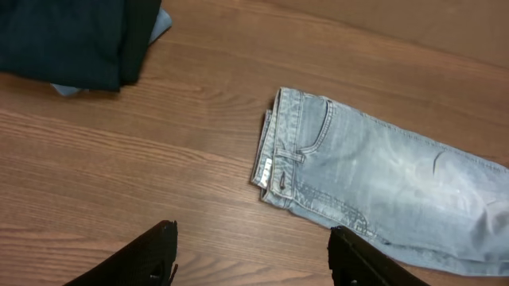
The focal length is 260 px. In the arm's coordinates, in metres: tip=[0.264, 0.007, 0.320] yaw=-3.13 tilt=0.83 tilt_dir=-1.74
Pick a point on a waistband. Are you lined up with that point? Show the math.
Waistband: at (274, 151)
Going straight down, the gripper lands at: (213, 237)
Offset right in the image ~ 0.092 m
Offset up in the image ~ 0.137 m
Image right, in the arm's axes = (cos(yaw), sin(yaw)) = (cos(-3.13), sin(-3.13)) = (-1.000, -0.012)
Image up, in the arm's axes = (-sin(yaw), cos(yaw)) = (0.012, -1.000)
Move = offset right * image right + offset up * image up = 0.092 * (-1.000, -0.012) + 0.137 * (0.012, -1.000) = (-0.090, -0.138) m
Goal = tip + move = (0.264, 0.007) + (-0.090, -0.138) = (0.174, -0.131) m
Length of the move = sqrt((-0.090)**2 + (-0.138)**2) = 0.165 m
Lined up (within 0.02 m)? 0.165 >= 0.02, so no
